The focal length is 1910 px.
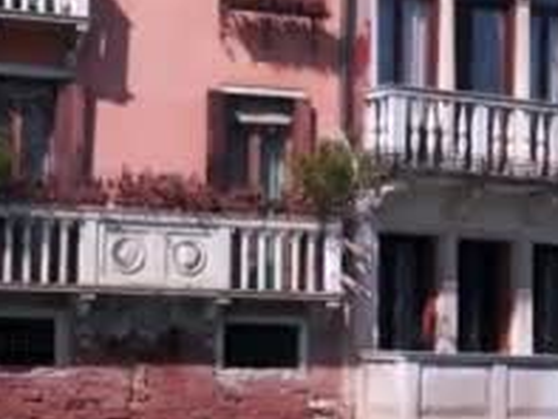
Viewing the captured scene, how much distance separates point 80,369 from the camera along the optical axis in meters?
13.6

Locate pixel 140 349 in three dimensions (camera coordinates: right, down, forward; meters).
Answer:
(-1.00, 1.01, 13.79)

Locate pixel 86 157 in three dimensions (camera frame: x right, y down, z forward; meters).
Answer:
(-1.39, -0.38, 13.73)

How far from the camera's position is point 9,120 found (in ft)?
44.9

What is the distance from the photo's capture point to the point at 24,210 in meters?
13.1

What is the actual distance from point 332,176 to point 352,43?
132 cm

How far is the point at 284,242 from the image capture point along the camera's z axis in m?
14.1

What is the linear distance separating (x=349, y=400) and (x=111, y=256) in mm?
2379

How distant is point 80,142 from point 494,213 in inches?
142

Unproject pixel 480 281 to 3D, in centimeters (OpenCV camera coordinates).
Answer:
(165, 59, 1566)

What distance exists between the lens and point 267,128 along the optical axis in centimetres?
1457

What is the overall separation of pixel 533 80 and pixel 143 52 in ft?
11.9

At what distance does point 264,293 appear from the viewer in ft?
45.6

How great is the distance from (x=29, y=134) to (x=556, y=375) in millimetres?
4570

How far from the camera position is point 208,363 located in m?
14.1

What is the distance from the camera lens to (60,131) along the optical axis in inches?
540

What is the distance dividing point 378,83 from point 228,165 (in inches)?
56.3

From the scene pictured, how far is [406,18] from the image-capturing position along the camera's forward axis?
15.3m
